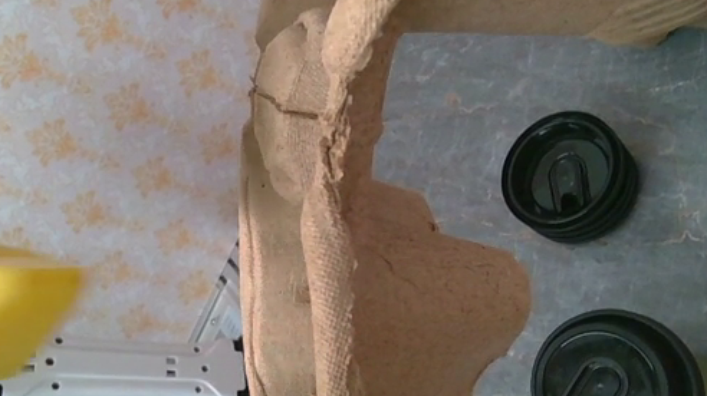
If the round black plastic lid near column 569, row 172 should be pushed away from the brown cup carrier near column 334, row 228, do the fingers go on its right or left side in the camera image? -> Left.
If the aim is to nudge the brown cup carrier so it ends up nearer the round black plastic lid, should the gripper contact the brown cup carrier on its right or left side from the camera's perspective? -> Left.
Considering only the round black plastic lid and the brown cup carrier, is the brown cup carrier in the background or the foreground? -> The foreground.
